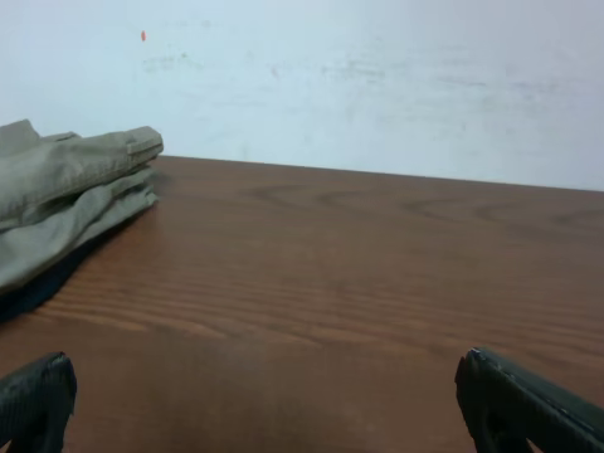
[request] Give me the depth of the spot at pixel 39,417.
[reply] The depth is 7.7 cm.
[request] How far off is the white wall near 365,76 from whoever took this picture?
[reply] Estimated at 54.8 cm.
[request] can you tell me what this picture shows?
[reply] a brown wood-grain surface in front of a scuffed whitish wall, with a bunched-up grey-green cloth on the left and two dark gripper fingertips at the bottom corners.
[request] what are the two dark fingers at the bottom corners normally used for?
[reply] they're gripper fingers, used for grabbing and holding things.
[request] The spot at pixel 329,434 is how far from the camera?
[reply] 25.7 cm, roughly.
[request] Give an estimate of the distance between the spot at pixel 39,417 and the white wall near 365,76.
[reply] 54.5 cm or so.
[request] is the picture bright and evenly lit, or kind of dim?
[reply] it's a bit dim overall, with the lower part darker than the top.
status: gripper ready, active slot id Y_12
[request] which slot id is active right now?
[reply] the active slot id is Y_12.
